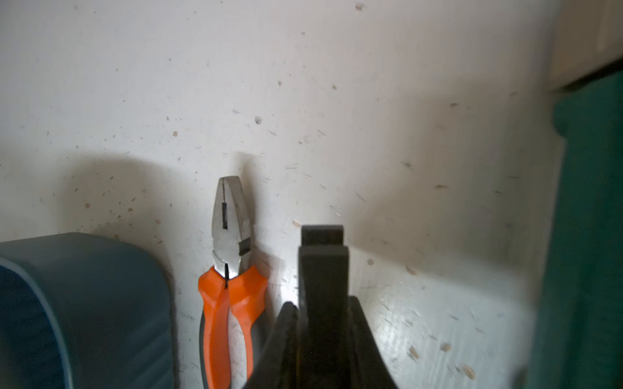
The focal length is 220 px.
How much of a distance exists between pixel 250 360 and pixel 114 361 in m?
0.079

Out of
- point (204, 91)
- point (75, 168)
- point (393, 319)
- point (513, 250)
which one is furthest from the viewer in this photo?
point (75, 168)

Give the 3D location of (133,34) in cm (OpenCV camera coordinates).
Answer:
(-13.6, -10.9, 16.2)

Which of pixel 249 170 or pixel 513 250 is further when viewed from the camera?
pixel 249 170

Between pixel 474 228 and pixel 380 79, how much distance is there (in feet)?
0.274

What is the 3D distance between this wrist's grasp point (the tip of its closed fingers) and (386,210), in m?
0.058

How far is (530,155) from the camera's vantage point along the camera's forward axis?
9.5cm

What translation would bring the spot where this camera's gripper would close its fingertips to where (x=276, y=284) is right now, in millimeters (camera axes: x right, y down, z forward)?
(-30, 6, 48)

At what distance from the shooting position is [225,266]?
13.4 centimetres

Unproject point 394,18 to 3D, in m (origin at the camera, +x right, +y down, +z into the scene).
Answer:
(0.039, -0.081, 0.109)

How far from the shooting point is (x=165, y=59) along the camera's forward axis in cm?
15.4

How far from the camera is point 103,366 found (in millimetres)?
123

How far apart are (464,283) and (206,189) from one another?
163mm

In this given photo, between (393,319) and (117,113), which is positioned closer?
(393,319)

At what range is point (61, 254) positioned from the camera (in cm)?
13.7

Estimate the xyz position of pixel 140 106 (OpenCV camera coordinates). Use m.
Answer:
(-0.134, -0.060, 0.165)

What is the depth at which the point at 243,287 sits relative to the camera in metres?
0.129

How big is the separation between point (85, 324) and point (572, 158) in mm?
234

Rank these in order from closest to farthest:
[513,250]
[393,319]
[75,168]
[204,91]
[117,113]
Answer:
[513,250] → [393,319] → [204,91] → [117,113] → [75,168]

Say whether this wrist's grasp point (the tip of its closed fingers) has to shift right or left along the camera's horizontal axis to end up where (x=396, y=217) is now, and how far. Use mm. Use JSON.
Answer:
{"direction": "right", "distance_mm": 38}

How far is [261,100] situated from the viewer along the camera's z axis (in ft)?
0.441

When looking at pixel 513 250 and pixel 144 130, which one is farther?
pixel 144 130

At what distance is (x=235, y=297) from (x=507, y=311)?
143mm

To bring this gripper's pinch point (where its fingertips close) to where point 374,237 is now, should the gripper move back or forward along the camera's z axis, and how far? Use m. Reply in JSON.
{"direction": "forward", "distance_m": 0.026}

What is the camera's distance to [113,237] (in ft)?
0.619

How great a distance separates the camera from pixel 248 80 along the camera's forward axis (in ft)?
0.446

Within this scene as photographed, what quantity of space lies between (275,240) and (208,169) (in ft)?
0.217
